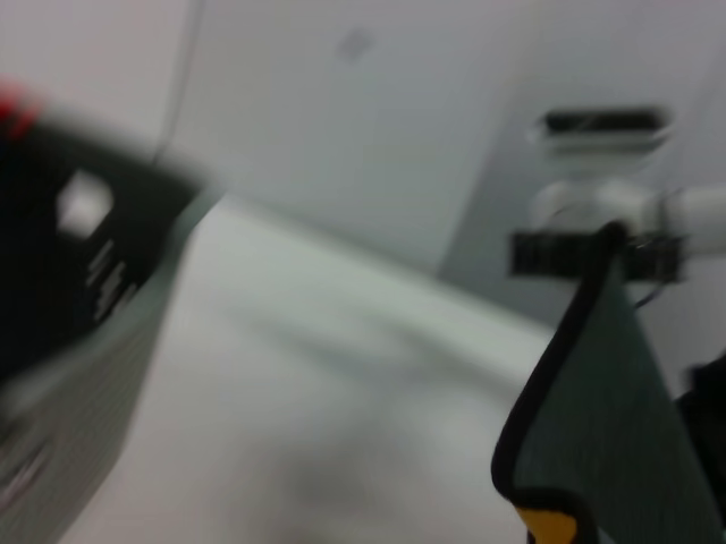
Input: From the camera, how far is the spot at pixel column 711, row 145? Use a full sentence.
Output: The spot at pixel column 711, row 145 has a depth from the camera of 902 mm.
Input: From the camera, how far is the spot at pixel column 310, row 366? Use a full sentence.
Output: The spot at pixel column 310, row 366 has a depth from the camera of 644 mm.
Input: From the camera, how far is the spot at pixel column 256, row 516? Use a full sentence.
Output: The spot at pixel column 256, row 516 has a depth from the camera of 476 mm.
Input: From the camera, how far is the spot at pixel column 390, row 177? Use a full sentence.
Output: The spot at pixel column 390, row 177 has a depth from the camera of 910 mm.
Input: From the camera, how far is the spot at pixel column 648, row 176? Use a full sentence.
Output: The spot at pixel column 648, row 176 has a depth from the camera of 899 mm.
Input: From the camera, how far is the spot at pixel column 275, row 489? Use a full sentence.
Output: The spot at pixel column 275, row 489 has a depth from the camera of 503 mm.
